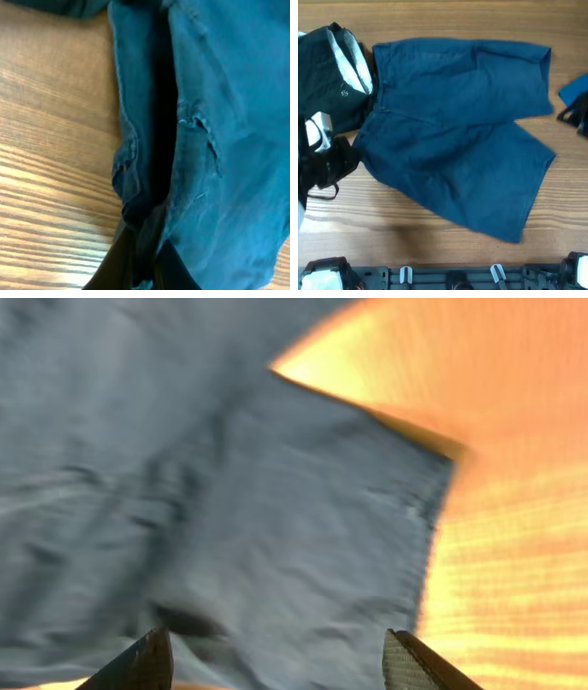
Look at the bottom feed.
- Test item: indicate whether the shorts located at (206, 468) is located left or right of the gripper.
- I'd say left.
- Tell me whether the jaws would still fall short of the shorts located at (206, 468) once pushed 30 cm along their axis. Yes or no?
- no
